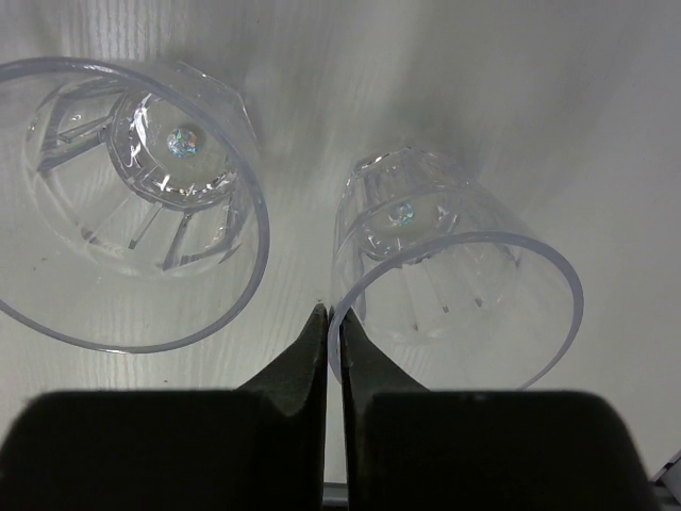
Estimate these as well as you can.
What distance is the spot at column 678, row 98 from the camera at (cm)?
About 19.4 centimeters.

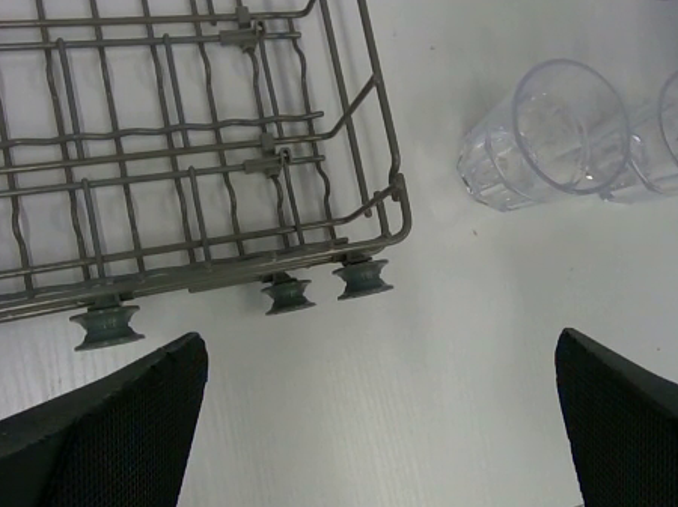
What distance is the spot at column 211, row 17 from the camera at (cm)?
About 37.9 centimeters.

